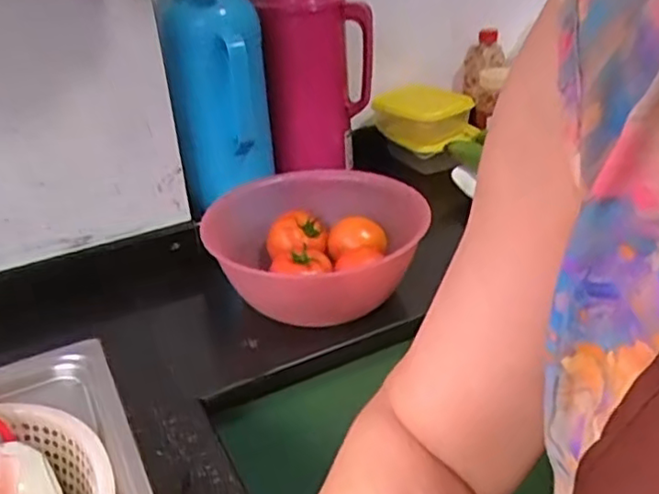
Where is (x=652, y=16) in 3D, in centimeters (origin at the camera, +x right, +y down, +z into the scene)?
(10.0, -7.2, 20.2)

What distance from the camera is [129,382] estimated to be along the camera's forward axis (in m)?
0.651

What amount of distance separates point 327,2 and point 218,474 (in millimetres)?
587

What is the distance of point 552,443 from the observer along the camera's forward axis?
0.966 ft

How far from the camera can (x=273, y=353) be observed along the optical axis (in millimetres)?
677

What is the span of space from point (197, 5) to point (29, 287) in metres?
0.378

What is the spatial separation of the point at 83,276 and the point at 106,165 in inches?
6.01

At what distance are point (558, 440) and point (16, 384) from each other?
1.859ft

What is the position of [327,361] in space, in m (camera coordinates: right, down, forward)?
(-0.002, 0.120, 0.685)

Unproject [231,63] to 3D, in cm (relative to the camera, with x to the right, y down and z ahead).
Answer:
(-11.5, -21.5, 76.6)

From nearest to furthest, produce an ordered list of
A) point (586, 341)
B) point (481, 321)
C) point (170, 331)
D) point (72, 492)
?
point (586, 341) < point (481, 321) < point (72, 492) < point (170, 331)

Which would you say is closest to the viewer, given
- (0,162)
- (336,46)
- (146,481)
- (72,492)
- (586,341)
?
(586,341)

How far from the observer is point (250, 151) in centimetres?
84.4

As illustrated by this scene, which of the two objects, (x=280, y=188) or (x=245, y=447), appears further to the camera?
(x=280, y=188)

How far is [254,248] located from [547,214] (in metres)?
0.616

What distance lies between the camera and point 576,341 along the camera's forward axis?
0.253 meters

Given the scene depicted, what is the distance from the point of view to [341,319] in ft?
2.276

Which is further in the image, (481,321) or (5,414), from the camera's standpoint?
(5,414)

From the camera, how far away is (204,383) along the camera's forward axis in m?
0.665

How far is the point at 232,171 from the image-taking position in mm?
866

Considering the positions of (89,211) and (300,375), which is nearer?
(300,375)

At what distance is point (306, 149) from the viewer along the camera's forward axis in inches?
38.80

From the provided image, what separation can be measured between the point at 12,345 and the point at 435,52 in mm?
757
